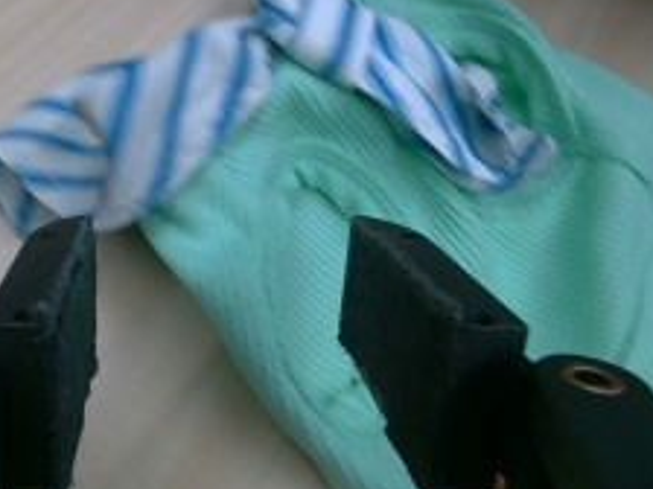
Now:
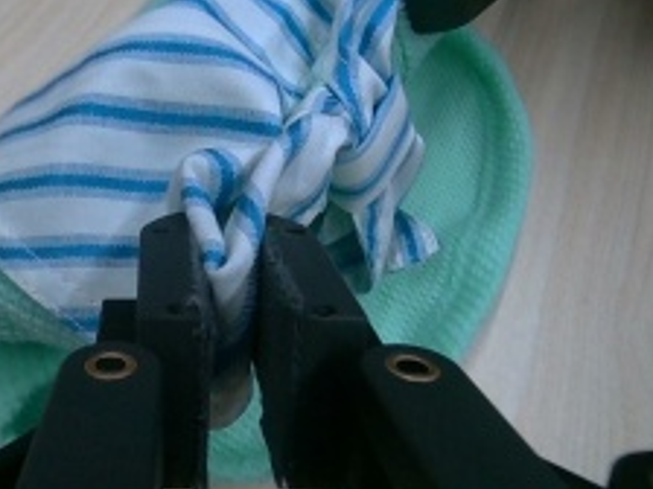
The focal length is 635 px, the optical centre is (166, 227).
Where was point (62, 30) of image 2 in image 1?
hidden
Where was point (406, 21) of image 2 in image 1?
moved
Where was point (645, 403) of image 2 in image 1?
out of view
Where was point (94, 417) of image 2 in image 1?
on the gripper
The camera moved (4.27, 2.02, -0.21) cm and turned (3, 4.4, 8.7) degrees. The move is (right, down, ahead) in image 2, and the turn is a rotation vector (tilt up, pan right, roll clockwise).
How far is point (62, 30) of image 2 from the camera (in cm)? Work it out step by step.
Same point in image 1: hidden, so can't triangulate
Depth: about 21.2 cm
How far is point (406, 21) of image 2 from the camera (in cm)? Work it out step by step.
Same point in image 1: it moved, so can't triangulate
Depth: about 14.8 cm
